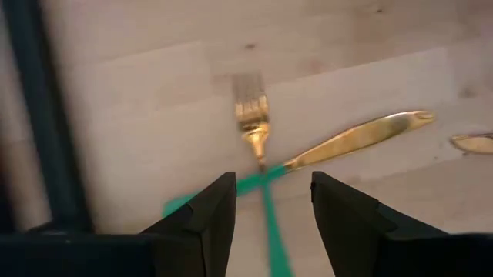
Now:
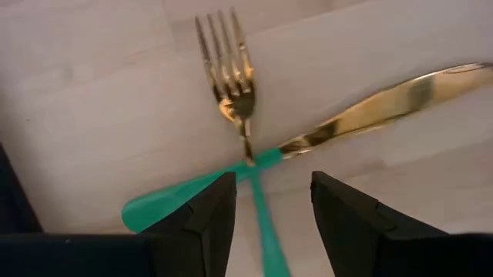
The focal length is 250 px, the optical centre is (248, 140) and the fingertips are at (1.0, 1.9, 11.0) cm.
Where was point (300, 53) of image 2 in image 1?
[301, 99]
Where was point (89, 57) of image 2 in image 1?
[152, 95]
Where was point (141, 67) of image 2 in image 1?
[188, 103]
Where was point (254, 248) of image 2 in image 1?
[262, 248]
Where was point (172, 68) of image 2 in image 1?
[210, 105]
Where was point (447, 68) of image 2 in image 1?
[401, 112]
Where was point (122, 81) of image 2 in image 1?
[173, 113]
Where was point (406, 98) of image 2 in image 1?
[373, 132]
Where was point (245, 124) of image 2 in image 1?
[259, 146]
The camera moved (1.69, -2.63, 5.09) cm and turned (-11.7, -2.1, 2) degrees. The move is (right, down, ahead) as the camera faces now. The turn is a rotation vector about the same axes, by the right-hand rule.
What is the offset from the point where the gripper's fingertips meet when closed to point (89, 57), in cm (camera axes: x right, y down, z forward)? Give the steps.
In image 1: (152, 95)
Lens distortion: small
With the camera's turn undone = (152, 95) rotated by (11.7, 2.1, -2) degrees = (155, 44)
Shift in x = 155 - 89 = 66 px
Pixels from centre = 155 - 248 = -93 px
Depth = (focal length * move right - pixels from centre * move ahead) / shift = (250 * 1.69 - (-93) * 5.09) / 66 = (422.5 - (-473.37)) / 66 = 895.87 / 66 = 13.6 cm
Right of the camera: about -8.8 cm
Down from the camera: about -4.6 cm
From the fingertips = (right, down, depth) - fingertips = (-8.8, -4.6, 13.6) - (1.0, 1.9, 11.0) = (-9.8, -6.5, 2.6) cm
Between the fingers? no
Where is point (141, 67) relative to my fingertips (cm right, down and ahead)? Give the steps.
In image 1: (188, 103)
Lens distortion: small
With the camera's turn undone = (188, 103) rotated by (11.7, 2.1, -2) degrees = (193, 51)
Shift in x = 193 - 141 = 52 px
Pixels from centre = 193 - 248 = -55 px
Depth = (focal length * move right - pixels from centre * move ahead) / shift = (250 * 1.69 - (-55) * 5.09) / 52 = (422.5 - (-279.95)) / 52 = 702.45 / 52 = 13.5 cm
Right of the camera = (x - centre x) * depth / focal length = (141 - 248) * 13.5 / 250 = -5.8 cm
Down from the camera = (y - centre y) * depth / focal length = (67 - 140) * 13.5 / 250 = -3.9 cm
From the fingertips = (right, down, depth) - fingertips = (-5.8, -3.9, 13.5) - (1.0, 1.9, 11.0) = (-6.8, -5.8, 2.5) cm
Between the fingers? no
